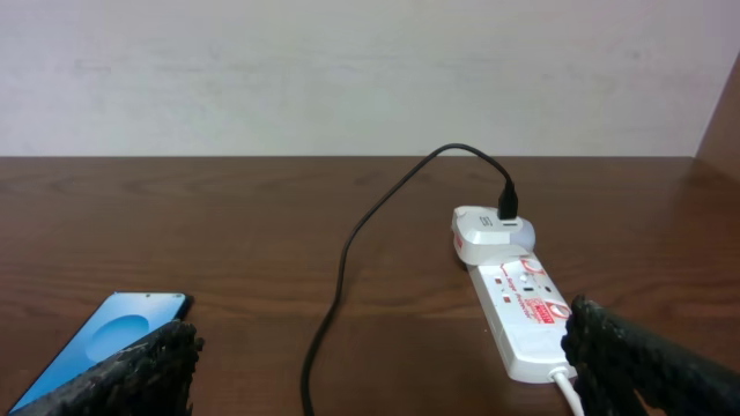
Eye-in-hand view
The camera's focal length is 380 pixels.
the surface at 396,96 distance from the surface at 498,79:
15.5 cm
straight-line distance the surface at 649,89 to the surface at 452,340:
52.5 cm
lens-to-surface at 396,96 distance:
57.1 cm
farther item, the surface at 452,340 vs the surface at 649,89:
The surface at 649,89
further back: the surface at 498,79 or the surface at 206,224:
The surface at 498,79
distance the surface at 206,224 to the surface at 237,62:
25.0 cm
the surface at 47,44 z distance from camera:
53.1 cm
